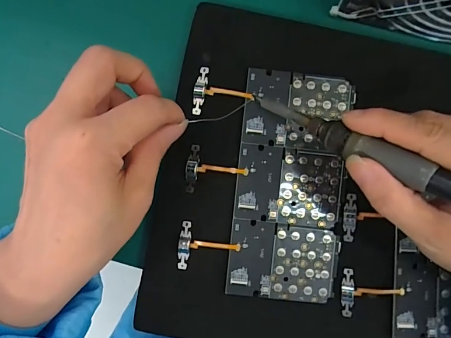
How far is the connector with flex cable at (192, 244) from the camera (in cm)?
25.8
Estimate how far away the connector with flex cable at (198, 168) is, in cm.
25.8
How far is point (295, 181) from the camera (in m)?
0.255
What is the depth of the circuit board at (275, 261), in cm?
25.7
